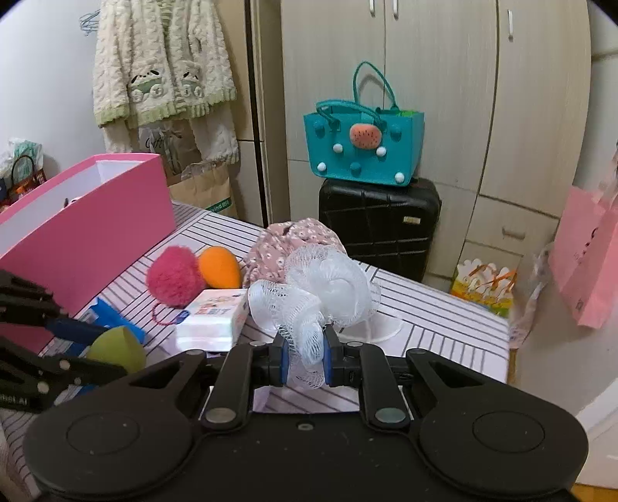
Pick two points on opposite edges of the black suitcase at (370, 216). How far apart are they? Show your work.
Real size: about 33.4 cm
Endpoints: (319, 203), (433, 233)
Apparent size = sqrt((433 - 319)^2 + (233 - 203)^2) = 118 px
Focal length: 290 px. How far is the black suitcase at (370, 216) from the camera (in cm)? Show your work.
Distance = focal length * real size / apparent size = 290 * 33.4 / 118 = 82.1 cm
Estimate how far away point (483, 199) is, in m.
0.795
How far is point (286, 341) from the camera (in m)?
0.128
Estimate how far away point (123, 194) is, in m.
0.264
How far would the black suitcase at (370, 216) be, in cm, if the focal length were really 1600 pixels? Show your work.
Distance = focal length * real size / apparent size = 1600 * 33.4 / 118 = 452.9 cm
